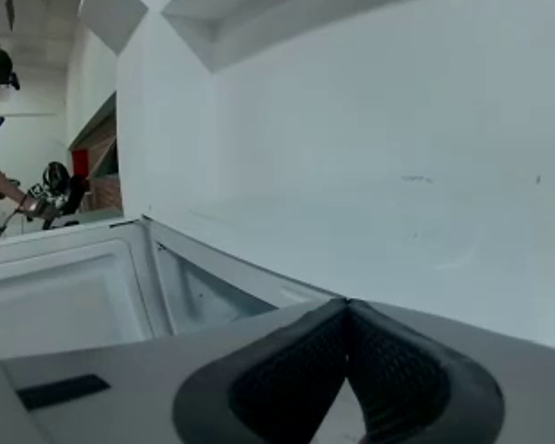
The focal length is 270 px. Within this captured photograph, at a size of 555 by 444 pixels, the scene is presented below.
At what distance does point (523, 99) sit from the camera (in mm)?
220

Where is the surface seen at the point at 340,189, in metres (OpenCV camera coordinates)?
(0.110, -0.056, 0.473)

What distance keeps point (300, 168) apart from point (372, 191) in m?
0.17

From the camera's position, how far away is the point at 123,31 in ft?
2.35

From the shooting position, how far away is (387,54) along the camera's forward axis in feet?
1.12

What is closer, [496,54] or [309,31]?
[496,54]

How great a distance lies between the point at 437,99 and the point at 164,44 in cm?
69.2

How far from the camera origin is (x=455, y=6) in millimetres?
242

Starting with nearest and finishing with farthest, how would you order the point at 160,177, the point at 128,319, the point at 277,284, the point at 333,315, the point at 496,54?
the point at 333,315
the point at 277,284
the point at 496,54
the point at 128,319
the point at 160,177

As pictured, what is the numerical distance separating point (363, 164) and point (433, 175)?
0.12 metres

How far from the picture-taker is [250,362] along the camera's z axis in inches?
3.06

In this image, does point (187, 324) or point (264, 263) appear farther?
point (187, 324)

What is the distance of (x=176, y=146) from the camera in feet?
2.36

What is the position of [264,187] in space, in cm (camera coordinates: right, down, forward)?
(-3.0, -7.7, 63.3)

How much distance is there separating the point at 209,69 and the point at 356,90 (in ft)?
1.66

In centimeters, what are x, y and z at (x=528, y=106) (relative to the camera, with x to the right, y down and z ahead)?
(30.3, -13.2, 21.8)

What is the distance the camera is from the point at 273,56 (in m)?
0.52

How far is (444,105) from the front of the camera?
0.30 m

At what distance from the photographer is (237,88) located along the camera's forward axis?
638 millimetres

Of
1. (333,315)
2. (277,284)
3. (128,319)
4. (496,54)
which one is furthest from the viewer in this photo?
(128,319)

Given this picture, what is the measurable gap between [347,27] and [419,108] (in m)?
0.20

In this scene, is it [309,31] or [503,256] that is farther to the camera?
[309,31]

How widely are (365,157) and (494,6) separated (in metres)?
0.30
